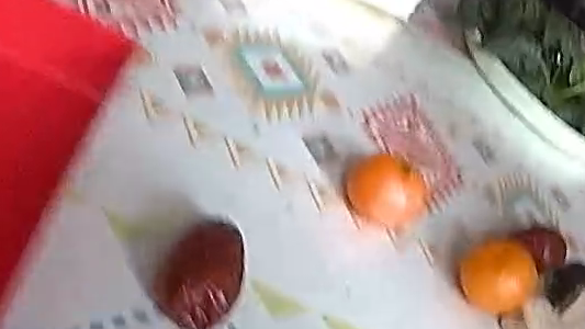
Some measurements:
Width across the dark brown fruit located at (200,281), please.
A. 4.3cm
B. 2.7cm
B.
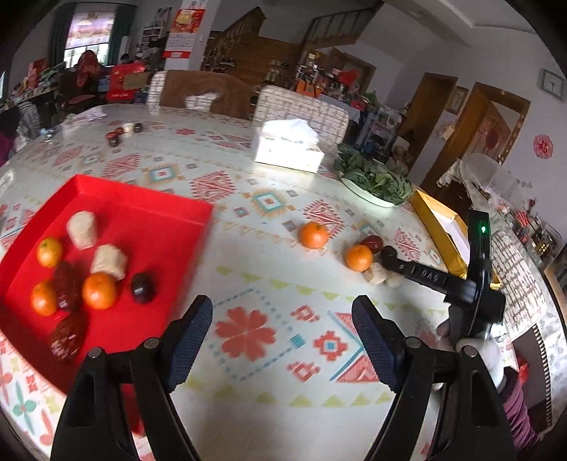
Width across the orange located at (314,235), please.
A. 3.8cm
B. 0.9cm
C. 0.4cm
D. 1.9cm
A.
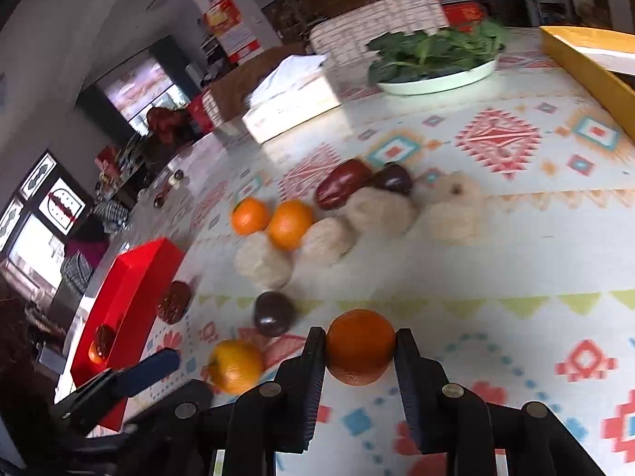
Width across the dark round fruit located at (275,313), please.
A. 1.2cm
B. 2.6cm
B.
